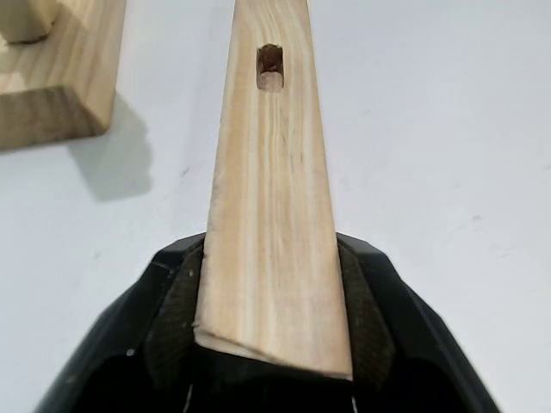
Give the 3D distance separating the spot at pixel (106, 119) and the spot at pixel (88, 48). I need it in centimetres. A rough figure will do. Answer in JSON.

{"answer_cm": 4}

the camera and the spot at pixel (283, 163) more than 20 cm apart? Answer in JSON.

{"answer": false}

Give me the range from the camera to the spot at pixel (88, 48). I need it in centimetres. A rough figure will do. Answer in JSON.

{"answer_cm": 13}

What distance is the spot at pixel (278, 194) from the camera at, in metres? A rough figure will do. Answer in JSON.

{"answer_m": 0.09}

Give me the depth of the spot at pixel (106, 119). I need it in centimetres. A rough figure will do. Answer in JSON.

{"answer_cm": 14}

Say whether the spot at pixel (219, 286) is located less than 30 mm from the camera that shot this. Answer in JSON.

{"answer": false}

